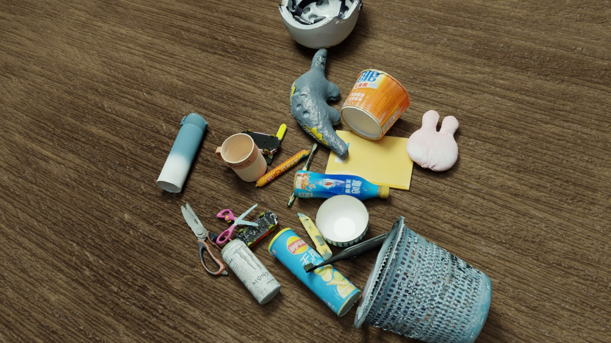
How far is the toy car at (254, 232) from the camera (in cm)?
101.8
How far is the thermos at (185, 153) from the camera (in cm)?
114.9
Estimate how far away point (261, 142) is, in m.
1.119
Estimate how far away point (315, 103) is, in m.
1.102
